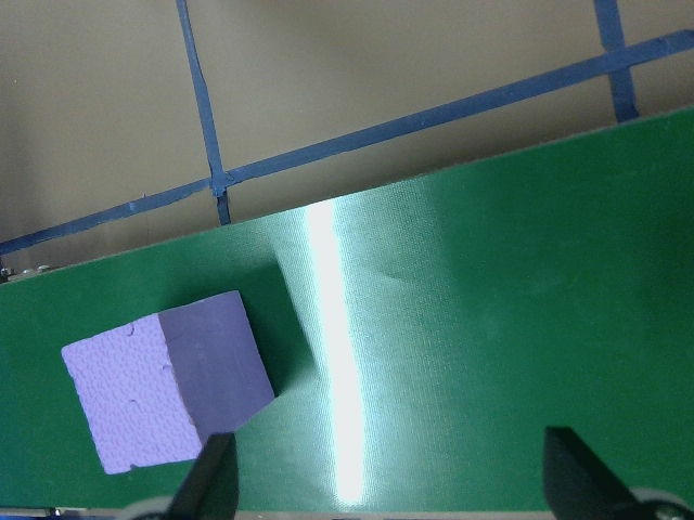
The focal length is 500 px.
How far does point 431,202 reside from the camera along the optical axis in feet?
0.709

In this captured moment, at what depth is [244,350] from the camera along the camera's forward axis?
0.812 feet

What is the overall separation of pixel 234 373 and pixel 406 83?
0.182 meters

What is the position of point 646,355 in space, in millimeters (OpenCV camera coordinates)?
(114, 37, 192)

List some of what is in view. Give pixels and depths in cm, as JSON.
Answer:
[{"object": "purple block", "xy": [163, 380], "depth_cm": 21.3}]

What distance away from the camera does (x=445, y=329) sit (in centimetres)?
22.0

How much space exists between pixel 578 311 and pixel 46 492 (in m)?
0.339

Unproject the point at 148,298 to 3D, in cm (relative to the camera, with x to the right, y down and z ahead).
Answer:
(-11.3, 2.2, 27.8)

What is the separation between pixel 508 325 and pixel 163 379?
0.148 metres

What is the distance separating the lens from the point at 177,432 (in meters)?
0.213

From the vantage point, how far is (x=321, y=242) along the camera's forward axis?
0.237 meters

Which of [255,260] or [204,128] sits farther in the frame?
[204,128]

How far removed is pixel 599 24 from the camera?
245 millimetres

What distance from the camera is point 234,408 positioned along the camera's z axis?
0.755 ft

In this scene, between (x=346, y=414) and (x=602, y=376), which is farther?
(x=346, y=414)

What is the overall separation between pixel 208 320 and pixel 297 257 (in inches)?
2.00

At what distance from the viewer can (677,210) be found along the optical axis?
184 millimetres
